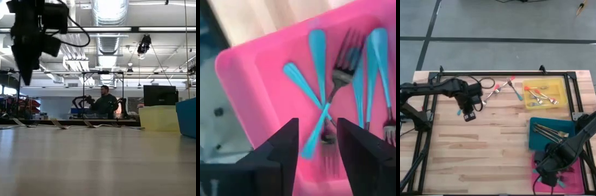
Give the end-effector-frame move to the bright pink plastic tray at (x=249, y=70), all three parts.
a. 0.088 m to the left, 0.004 m up, 0.147 m forward b. 0.088 m to the right, 0.004 m up, 0.147 m forward
Answer:
a. 0.088 m to the left, 0.004 m up, 0.147 m forward
